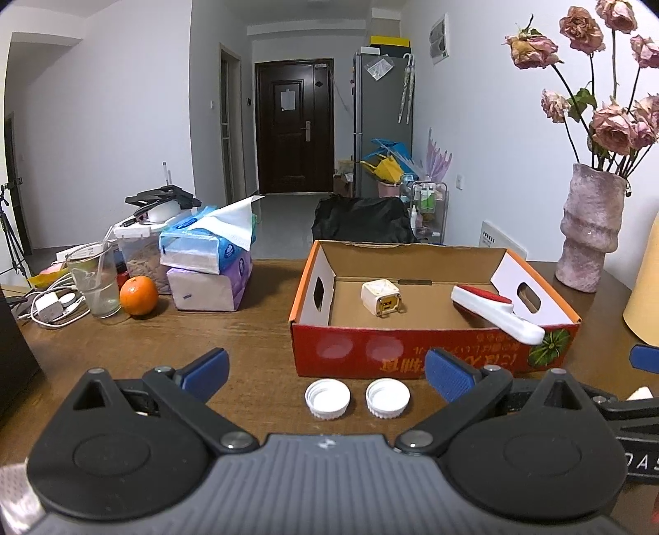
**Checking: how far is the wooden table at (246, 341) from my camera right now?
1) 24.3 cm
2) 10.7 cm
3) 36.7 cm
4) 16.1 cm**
3) 36.7 cm

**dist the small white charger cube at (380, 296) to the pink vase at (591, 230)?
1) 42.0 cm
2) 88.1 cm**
1) 42.0 cm

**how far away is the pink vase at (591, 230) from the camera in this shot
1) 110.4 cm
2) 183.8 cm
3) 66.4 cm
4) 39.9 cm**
4) 39.9 cm

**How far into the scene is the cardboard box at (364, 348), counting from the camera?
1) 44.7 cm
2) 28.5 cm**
2) 28.5 cm

